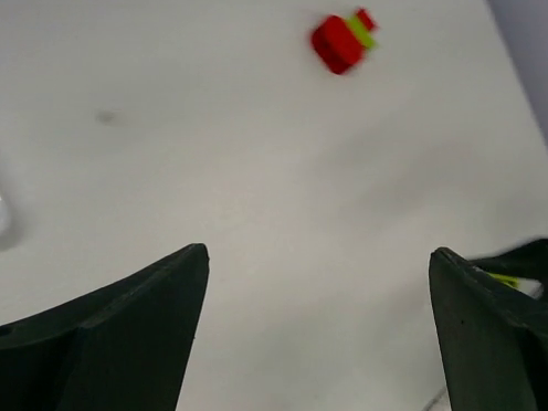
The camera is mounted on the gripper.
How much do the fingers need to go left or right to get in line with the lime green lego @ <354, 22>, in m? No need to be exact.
0.03 m right
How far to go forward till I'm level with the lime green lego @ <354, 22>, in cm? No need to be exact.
40 cm
